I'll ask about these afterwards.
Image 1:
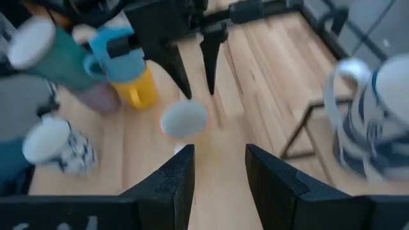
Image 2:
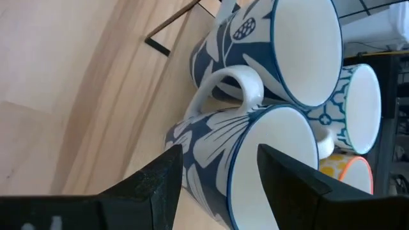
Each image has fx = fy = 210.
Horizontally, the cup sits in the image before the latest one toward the left.
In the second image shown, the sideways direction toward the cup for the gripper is right.
